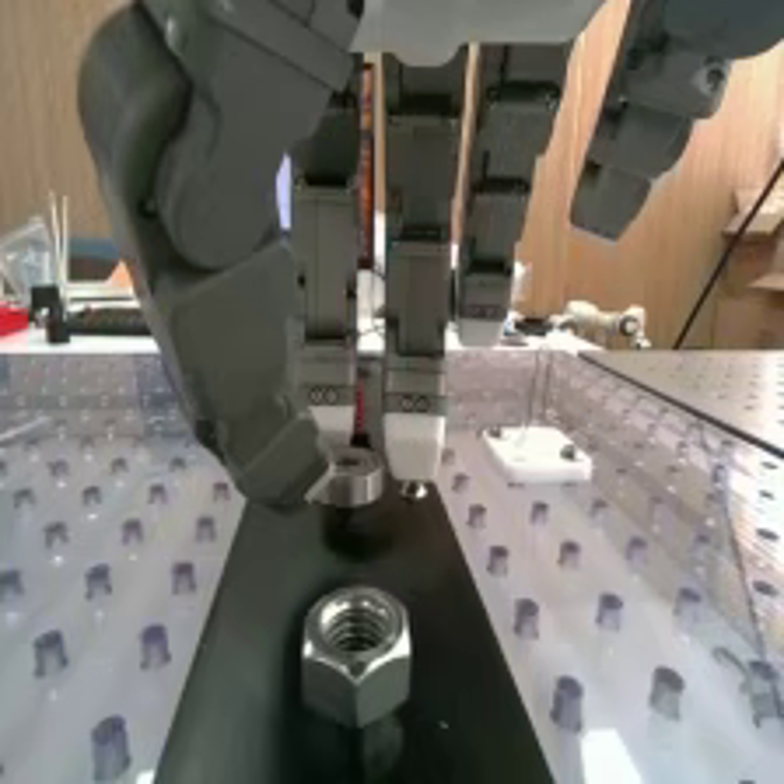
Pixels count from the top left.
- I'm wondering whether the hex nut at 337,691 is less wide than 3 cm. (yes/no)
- Yes.
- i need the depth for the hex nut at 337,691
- About 7.6 cm.
